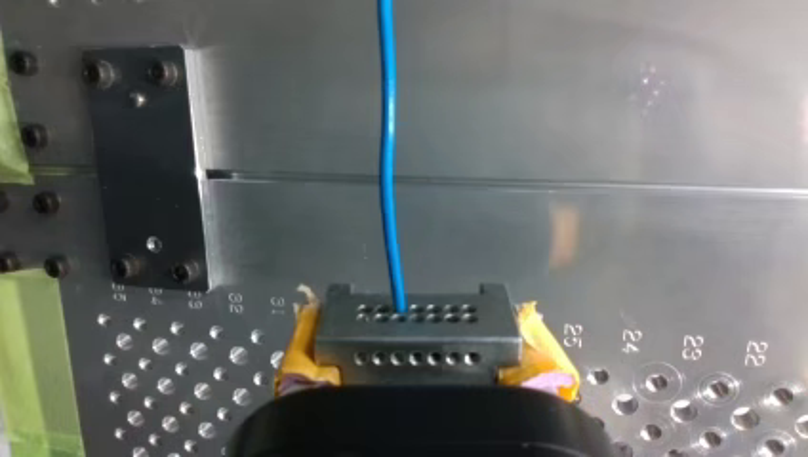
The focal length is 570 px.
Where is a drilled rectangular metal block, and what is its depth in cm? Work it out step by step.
Pixel: (444, 343)
Edge pixels: (317, 334), (519, 334)
Size in pixels = 519 − 317 = 202 px
Actual size ≈ 4.0 cm
Distance from the camera = focal length × actual size / size in pixels = 570 × 4.0 / 202 = 11.3 cm
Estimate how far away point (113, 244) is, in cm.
25.2
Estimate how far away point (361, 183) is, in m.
0.22
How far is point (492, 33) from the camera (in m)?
0.19
